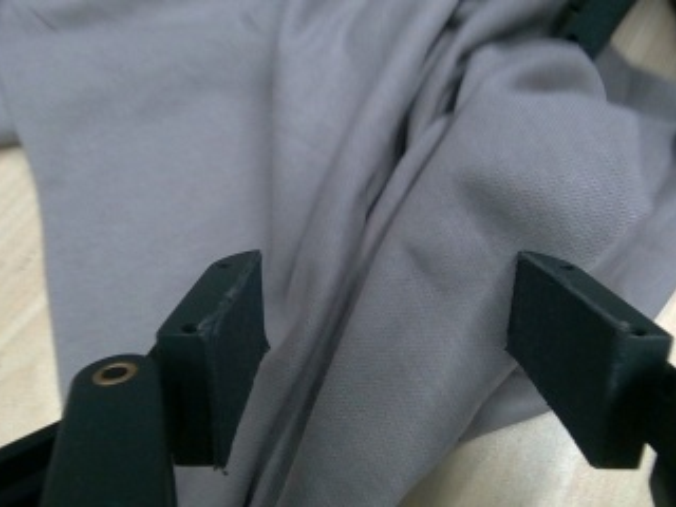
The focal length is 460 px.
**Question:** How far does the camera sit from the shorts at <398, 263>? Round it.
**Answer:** 4in

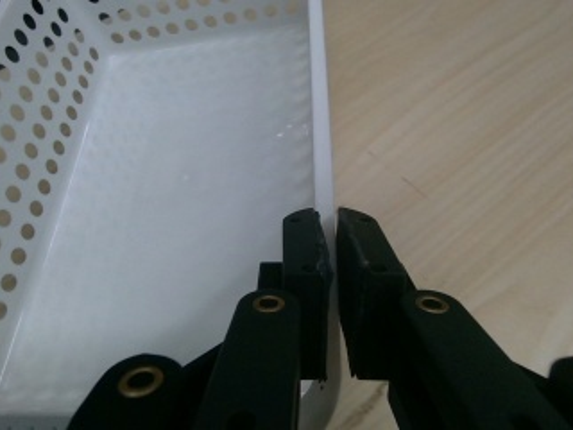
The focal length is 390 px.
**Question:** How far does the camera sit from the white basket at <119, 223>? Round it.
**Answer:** 9in

